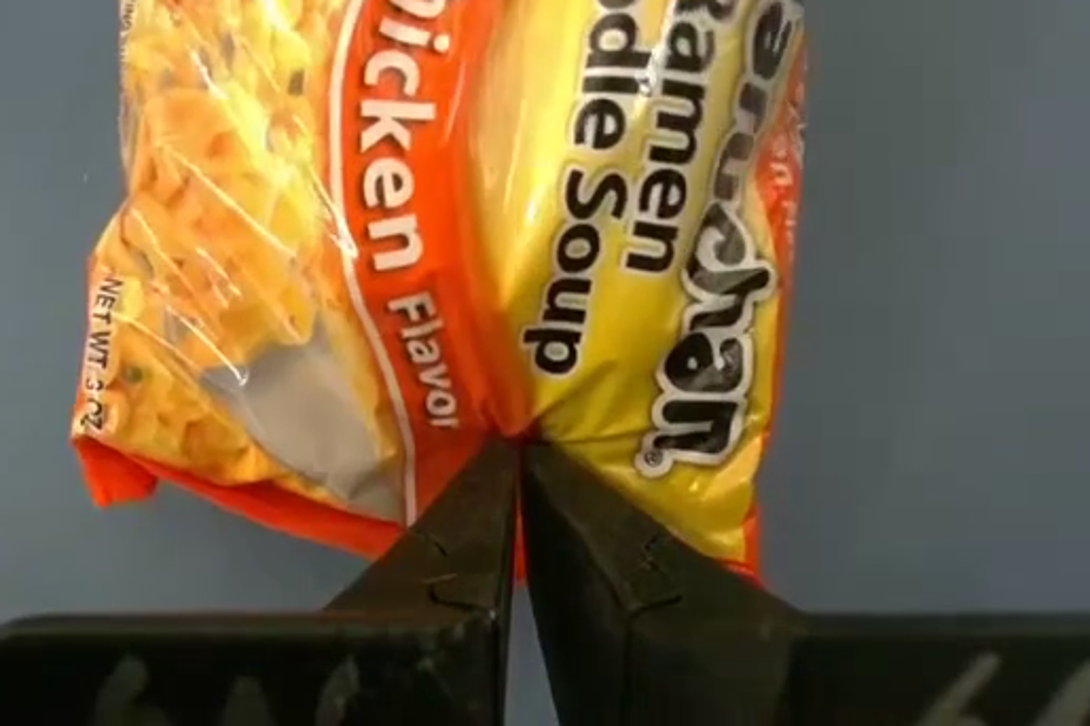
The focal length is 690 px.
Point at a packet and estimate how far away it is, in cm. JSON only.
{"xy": [441, 250], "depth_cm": 9.2}
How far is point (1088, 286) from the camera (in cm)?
12.2
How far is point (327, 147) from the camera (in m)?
0.092
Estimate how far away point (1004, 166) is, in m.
0.125
